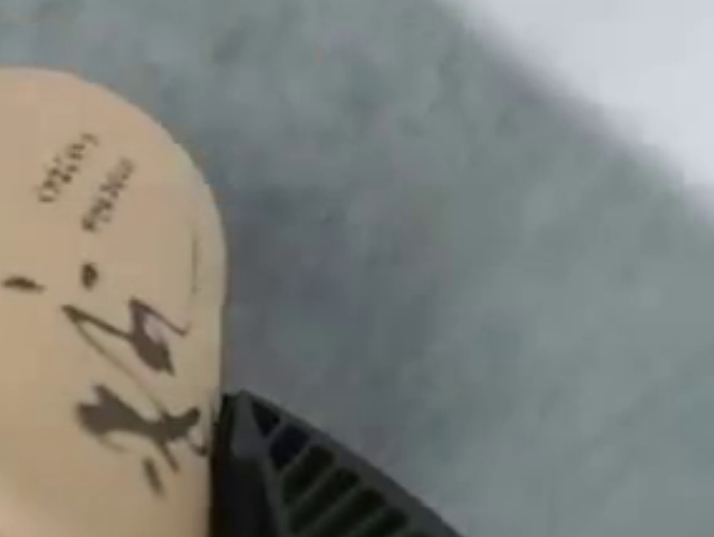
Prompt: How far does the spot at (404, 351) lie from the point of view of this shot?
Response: Depth: 28.0 cm.

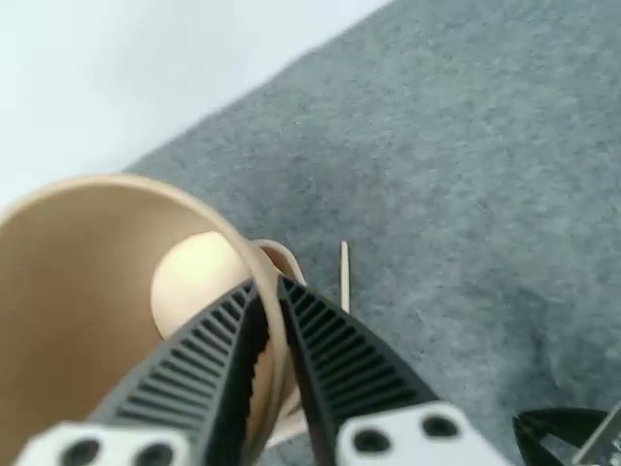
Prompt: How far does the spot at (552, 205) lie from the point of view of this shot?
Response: Depth: 35.3 cm.

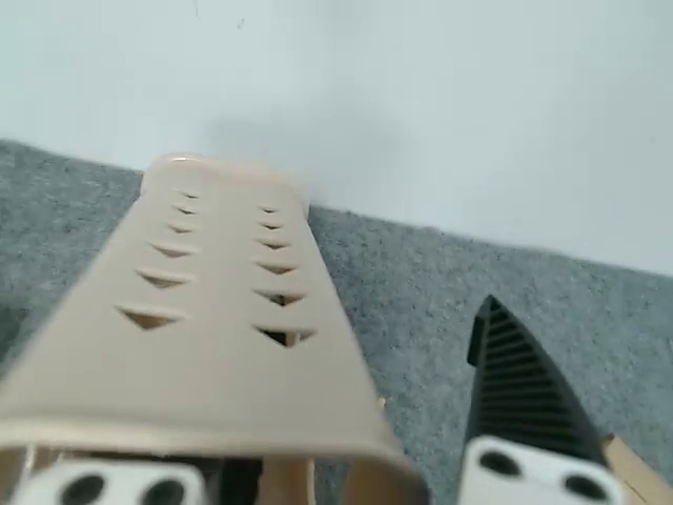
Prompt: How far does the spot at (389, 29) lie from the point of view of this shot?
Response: Depth: 27.6 cm.

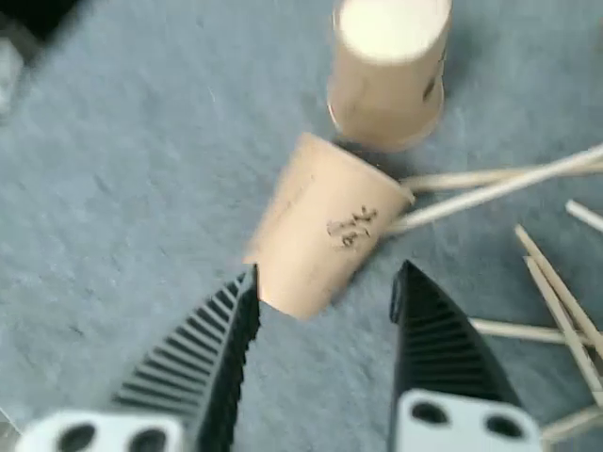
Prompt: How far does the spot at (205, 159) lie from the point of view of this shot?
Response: Depth: 27.8 cm.

